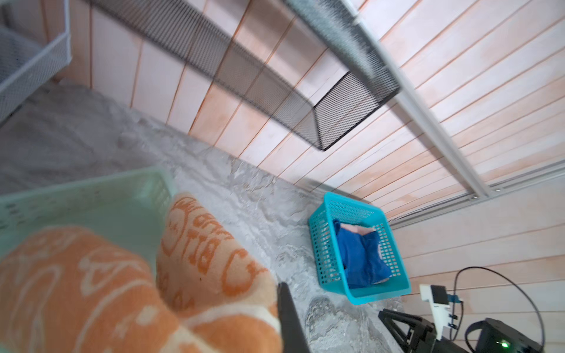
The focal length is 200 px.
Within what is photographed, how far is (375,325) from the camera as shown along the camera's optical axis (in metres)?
0.602

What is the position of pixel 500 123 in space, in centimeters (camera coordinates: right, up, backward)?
(55.4, 13.4, -48.9)

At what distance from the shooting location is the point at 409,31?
13.06 inches

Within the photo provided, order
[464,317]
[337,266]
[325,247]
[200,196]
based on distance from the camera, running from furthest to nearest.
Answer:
[464,317]
[325,247]
[337,266]
[200,196]

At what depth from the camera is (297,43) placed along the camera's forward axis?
340mm

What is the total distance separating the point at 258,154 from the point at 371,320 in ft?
1.903

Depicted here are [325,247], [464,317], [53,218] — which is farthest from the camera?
[464,317]

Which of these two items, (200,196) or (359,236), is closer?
(200,196)

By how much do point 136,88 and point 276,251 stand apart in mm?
446

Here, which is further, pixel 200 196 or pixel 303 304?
pixel 303 304

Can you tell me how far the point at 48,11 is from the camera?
293mm

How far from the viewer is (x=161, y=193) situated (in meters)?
0.334

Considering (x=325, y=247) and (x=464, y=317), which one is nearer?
(x=325, y=247)

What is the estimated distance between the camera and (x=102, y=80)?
0.373 m

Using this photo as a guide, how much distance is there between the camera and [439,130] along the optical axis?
0.450m

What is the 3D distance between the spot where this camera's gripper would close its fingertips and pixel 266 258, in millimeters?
393

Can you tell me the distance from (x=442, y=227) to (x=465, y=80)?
22.95 inches

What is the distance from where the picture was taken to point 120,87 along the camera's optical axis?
0.386 metres

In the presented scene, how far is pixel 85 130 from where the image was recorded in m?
0.353

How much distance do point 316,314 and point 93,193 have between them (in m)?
0.506

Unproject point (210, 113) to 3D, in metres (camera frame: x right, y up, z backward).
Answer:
(-0.149, 0.143, -0.441)

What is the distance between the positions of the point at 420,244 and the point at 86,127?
3.602 feet

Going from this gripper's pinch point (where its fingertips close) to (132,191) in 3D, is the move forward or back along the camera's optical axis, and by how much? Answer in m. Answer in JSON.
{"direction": "forward", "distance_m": 0.235}

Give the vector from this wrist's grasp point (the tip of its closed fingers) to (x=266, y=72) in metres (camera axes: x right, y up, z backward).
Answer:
(-0.018, 0.235, -0.262)

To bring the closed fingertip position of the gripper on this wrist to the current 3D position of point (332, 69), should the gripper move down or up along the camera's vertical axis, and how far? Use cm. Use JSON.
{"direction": "up", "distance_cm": 25.1}

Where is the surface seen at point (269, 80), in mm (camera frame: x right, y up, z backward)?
(-13, 171, -356)

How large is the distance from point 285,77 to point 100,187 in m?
0.347
